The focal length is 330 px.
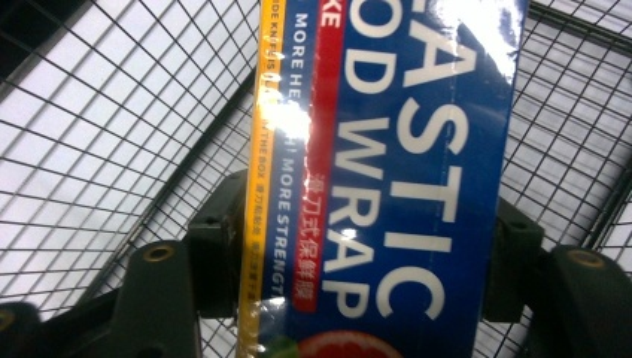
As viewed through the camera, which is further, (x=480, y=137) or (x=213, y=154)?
(x=213, y=154)

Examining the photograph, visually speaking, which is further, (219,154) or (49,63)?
(219,154)

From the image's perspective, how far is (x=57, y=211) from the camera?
142 millimetres

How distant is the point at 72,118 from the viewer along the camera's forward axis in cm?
12.7

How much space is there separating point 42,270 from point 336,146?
172 millimetres

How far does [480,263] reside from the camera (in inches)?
2.28

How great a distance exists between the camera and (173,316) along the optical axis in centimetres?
4.6

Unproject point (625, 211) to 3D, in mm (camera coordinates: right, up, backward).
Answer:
(151, -16, -157)

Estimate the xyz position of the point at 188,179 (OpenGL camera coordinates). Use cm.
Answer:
(-7.6, -0.1, -19.3)

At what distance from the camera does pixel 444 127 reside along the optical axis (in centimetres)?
5.5

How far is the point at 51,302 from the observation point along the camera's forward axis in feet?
0.55

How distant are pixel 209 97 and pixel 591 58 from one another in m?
0.21

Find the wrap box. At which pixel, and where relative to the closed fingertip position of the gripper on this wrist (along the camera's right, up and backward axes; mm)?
[388, 170], offset (4, 8, 56)

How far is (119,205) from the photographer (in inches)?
6.78

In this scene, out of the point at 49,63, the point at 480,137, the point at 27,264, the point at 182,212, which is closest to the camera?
the point at 480,137

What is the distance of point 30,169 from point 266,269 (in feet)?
0.40

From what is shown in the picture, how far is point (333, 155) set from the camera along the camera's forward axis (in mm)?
56

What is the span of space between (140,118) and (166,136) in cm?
2.2
